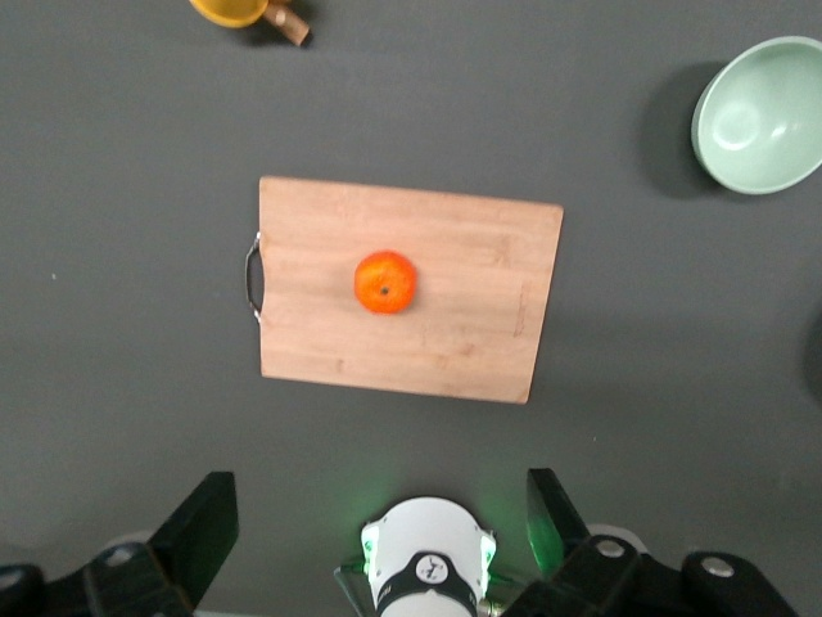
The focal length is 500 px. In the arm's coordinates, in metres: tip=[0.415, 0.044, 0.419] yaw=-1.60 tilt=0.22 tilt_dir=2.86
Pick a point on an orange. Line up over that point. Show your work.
Orange: at (384, 282)
Spot straight below the gripper: (425, 259)
Gap right in the picture ≈ -0.041 m
Gap up in the picture ≈ -0.012 m
Picture right, in the arm's axes = (cos(yaw), sin(yaw)) = (cos(-1.60), sin(-1.60)) = (-0.029, -1.000)
Picture up, in the arm's axes = (-sin(yaw), cos(yaw)) = (1.000, -0.029)
Move = gap right × picture right + gap up × picture up = -0.041 × (-0.029, -1.000) + (-0.012) × (1.000, -0.029) = (-0.011, 0.041) m
New position = tip + move = (0.415, 0.044) + (-0.011, 0.041) = (0.404, 0.085) m
Distance to move = √((-0.011)² + 0.041²) = 0.042 m
Lined up before moving (within 0.02 m)? 0.042 ≥ 0.02, so no
